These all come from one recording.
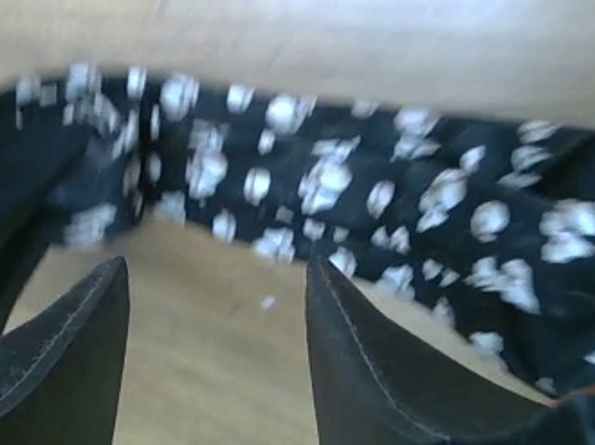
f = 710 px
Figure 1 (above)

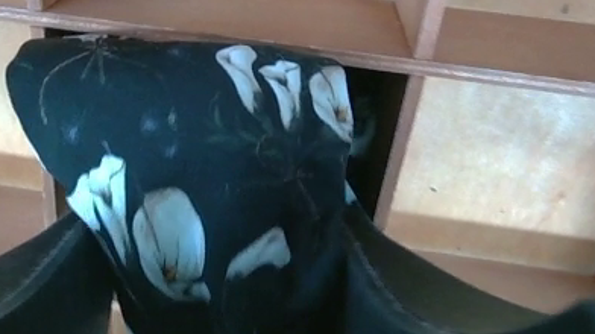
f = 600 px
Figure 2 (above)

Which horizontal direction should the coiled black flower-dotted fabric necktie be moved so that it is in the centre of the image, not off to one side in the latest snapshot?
right
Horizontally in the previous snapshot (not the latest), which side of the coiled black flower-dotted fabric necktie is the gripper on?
left
